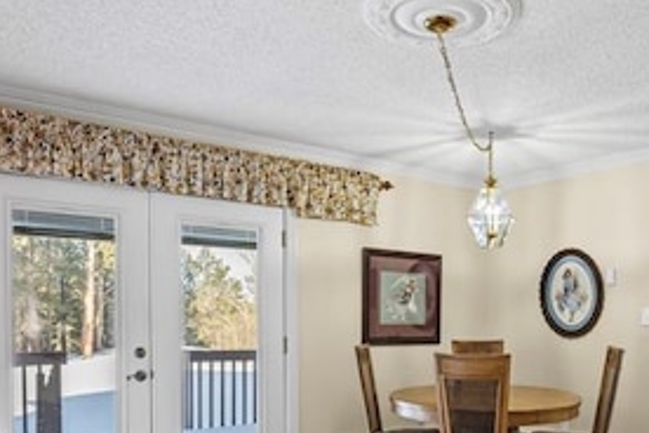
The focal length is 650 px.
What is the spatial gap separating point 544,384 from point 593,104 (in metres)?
2.54

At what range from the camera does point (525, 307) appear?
5361 mm

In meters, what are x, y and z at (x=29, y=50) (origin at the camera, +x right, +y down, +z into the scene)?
(-1.32, -0.73, 3.38)

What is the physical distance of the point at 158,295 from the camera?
4.25 metres

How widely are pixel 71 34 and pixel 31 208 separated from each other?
1.24m

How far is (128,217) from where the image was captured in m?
4.24

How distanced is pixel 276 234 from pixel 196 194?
63 centimetres

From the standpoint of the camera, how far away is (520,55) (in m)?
3.05

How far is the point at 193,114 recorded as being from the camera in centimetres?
426

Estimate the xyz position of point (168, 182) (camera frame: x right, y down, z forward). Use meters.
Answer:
(-0.94, -0.18, 4.33)

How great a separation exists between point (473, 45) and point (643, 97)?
4.13 ft

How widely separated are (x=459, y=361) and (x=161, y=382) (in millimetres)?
1966

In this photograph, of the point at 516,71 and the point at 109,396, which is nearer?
the point at 516,71

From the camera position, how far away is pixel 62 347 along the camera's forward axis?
3.94 metres

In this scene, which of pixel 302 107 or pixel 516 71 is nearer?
pixel 516 71

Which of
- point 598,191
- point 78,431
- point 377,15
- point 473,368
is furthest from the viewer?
point 598,191

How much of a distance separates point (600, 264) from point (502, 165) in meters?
1.13

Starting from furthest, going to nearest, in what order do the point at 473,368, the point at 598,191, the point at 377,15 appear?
the point at 598,191, the point at 473,368, the point at 377,15

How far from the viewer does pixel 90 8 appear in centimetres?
290

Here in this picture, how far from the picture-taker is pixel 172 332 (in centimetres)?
426

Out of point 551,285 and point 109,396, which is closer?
point 109,396

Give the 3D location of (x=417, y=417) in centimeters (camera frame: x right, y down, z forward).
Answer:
(55, 117, 358)

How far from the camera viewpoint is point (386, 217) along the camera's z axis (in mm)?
5248
